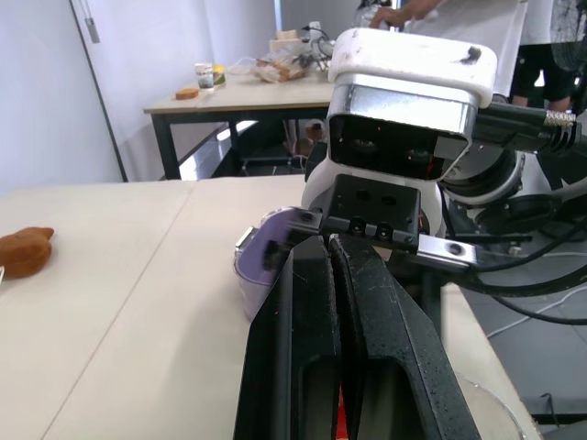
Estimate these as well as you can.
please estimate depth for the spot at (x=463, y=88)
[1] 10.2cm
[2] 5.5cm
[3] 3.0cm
[1] 10.2cm
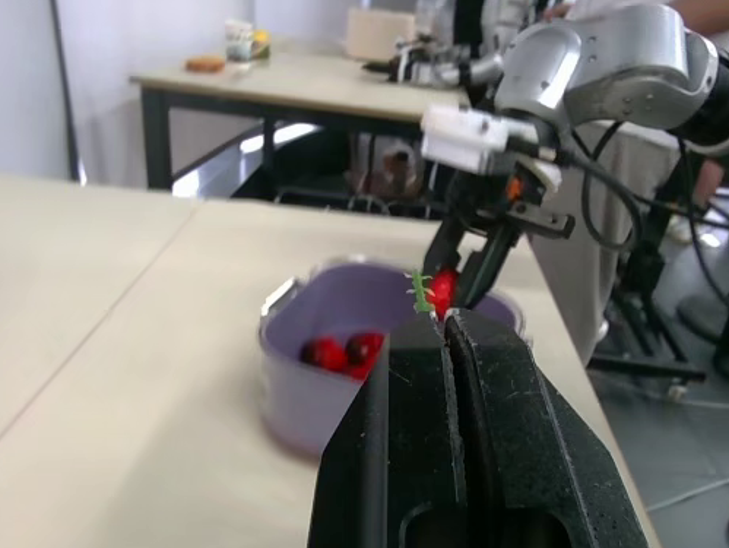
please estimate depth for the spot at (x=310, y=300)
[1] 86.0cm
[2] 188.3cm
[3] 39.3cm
[3] 39.3cm
